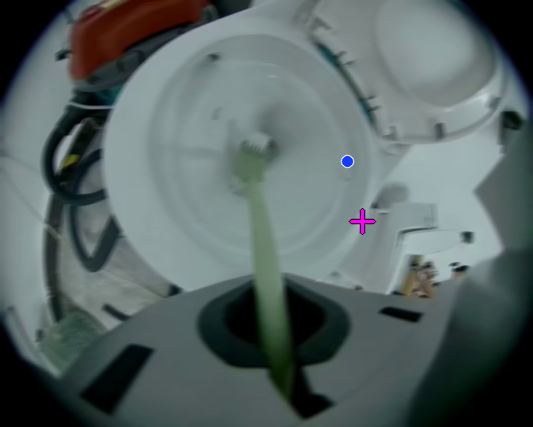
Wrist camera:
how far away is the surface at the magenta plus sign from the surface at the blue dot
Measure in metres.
Approx. 0.152 metres.
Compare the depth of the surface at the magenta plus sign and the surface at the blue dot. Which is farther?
The surface at the blue dot.
